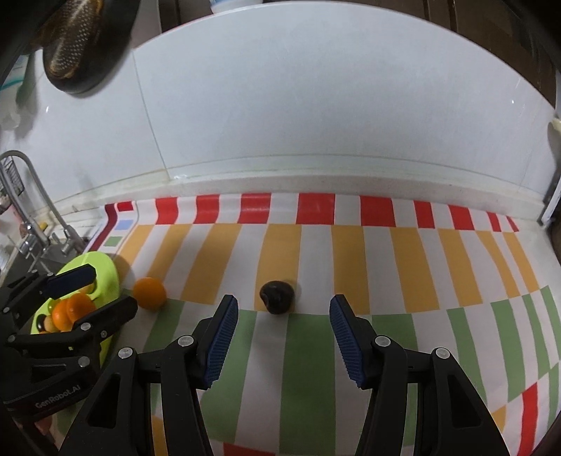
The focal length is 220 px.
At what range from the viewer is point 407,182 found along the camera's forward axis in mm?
229

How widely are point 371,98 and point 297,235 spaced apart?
17.3 centimetres

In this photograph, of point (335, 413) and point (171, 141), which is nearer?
point (335, 413)

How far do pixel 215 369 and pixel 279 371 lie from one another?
8.2cm

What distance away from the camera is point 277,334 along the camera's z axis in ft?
0.524

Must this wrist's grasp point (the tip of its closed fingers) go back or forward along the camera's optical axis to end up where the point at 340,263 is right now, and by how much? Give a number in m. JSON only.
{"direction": "forward", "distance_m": 0.074}

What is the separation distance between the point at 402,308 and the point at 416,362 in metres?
0.110

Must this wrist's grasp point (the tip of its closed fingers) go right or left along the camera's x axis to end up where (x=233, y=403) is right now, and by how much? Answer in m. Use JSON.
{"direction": "left", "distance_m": 0.038}

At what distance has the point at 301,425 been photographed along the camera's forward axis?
0.108 meters

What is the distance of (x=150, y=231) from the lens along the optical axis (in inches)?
10.46

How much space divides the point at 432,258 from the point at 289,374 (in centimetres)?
18.5

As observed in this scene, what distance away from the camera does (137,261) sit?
0.228 meters

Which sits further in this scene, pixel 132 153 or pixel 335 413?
pixel 132 153

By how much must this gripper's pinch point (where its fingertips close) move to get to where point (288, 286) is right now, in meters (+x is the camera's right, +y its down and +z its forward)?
(0.003, -0.001, 0.040)

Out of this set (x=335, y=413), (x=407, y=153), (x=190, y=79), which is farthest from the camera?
(x=407, y=153)

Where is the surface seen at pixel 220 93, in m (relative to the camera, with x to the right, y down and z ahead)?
(-0.069, -0.161, 0.187)

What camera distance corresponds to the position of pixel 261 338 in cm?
15.9

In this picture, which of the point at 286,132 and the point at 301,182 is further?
the point at 301,182

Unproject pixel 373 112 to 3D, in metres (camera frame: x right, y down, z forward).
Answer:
(0.097, -0.140, 0.189)

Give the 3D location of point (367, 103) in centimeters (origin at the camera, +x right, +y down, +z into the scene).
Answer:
(8.9, -14.7, 18.3)

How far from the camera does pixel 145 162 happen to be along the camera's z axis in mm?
254

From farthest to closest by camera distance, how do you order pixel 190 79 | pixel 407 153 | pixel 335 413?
pixel 407 153 > pixel 190 79 > pixel 335 413

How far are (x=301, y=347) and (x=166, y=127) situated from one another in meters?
0.286

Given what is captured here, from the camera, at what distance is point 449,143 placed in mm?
192

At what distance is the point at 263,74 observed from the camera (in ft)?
0.565

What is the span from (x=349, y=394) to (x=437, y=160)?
0.279m

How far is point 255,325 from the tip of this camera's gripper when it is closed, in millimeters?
55
